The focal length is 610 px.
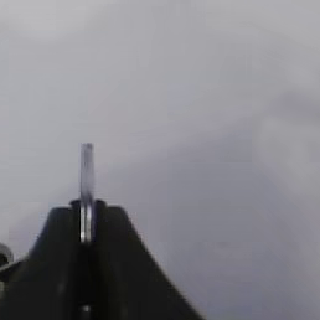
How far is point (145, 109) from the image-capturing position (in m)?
0.363

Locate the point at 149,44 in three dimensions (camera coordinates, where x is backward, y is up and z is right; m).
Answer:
(-0.381, 0.073, -0.006)

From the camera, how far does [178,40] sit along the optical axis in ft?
1.257

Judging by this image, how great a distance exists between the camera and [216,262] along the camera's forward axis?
330 millimetres

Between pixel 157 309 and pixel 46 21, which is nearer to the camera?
pixel 157 309

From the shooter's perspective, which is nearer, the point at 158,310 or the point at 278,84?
the point at 158,310

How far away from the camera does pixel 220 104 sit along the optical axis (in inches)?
14.41

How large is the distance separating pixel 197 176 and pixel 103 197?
5.4cm

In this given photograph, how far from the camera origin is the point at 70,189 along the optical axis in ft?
1.117

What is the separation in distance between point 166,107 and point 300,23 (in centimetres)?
10.4

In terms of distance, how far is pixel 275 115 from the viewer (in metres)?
0.365

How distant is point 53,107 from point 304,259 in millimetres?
163

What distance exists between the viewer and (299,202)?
345 mm

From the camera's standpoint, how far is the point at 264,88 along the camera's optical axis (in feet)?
1.220

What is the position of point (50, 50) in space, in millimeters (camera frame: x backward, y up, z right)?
(-376, 69, -69)

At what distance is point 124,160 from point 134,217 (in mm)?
34

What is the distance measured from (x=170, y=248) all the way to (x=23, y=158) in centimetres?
9.8

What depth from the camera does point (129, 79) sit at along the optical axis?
37.0 centimetres

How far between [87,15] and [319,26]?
14.6 cm

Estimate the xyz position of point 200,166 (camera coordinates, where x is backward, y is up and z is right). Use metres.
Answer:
(-0.350, -0.004, 0.023)

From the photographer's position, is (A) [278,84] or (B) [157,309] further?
(A) [278,84]
